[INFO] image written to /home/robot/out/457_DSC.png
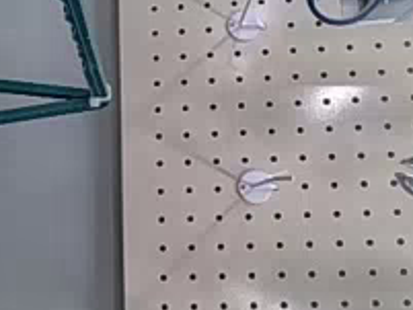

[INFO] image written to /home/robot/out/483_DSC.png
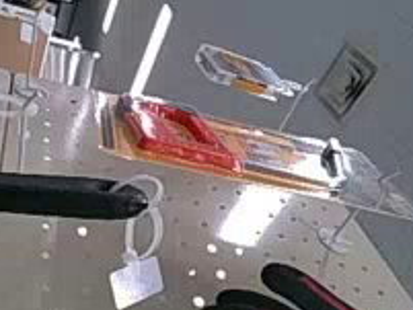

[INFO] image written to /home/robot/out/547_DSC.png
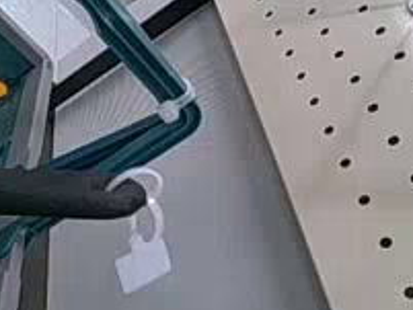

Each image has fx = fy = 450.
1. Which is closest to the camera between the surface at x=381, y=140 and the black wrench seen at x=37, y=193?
the black wrench seen at x=37, y=193
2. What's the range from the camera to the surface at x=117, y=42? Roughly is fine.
approx. 16 centimeters
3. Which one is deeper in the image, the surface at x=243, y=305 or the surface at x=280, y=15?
the surface at x=280, y=15
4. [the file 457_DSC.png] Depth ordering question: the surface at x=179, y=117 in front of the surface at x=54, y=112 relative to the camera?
no
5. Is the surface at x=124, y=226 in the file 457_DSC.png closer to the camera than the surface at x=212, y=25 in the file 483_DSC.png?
yes
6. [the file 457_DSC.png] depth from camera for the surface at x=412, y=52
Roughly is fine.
approx. 51 centimeters
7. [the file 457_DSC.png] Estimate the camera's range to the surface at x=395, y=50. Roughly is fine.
approx. 51 centimeters
